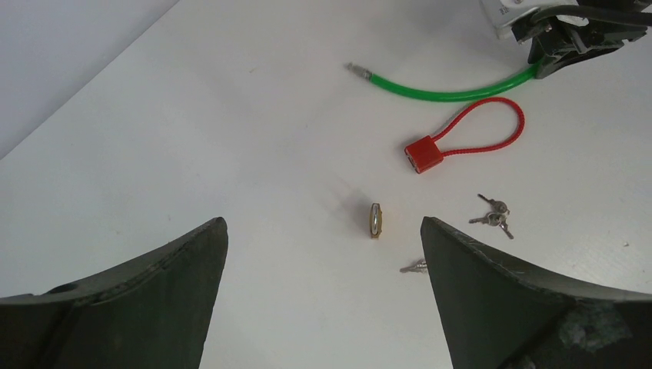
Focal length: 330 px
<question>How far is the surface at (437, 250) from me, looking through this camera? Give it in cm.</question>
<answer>approx. 12.9 centimetres</answer>
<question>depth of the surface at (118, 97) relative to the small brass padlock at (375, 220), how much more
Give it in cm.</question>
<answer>approx. 12.9 centimetres</answer>
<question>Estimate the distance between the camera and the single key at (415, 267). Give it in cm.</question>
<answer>approx. 35.9 centimetres</answer>
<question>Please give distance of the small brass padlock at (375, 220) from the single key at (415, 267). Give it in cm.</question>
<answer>approx. 7.4 centimetres</answer>
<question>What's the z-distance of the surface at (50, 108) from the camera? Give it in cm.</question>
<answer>approx. 48.3 centimetres</answer>
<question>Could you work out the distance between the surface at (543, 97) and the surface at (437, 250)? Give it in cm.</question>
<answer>approx. 35.1 centimetres</answer>
